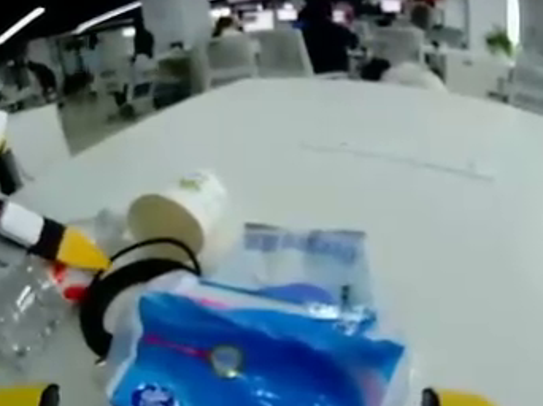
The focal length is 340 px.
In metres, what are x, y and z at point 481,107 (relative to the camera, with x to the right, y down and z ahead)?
(0.546, -0.261, 0.725)

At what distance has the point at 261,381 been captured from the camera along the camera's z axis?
144mm

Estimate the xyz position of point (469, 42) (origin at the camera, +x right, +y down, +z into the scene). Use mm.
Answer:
(3169, -2620, 4227)

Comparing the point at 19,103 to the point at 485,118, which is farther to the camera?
the point at 19,103

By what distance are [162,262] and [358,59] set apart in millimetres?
2549

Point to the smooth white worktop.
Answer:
(531, 237)

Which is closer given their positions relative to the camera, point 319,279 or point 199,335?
point 199,335

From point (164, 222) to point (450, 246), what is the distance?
0.254 m

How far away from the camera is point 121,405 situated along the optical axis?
0.122 meters

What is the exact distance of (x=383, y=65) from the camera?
2400mm

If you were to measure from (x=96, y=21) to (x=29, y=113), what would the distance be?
14.772ft

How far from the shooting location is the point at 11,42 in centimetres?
407.5

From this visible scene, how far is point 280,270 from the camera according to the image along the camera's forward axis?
24.1 centimetres

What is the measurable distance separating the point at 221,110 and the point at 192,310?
2.187 ft

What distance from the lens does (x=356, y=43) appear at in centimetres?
233.3

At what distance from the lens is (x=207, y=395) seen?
0.137 m

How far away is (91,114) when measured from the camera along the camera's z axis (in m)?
4.629

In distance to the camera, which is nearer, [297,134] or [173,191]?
[173,191]
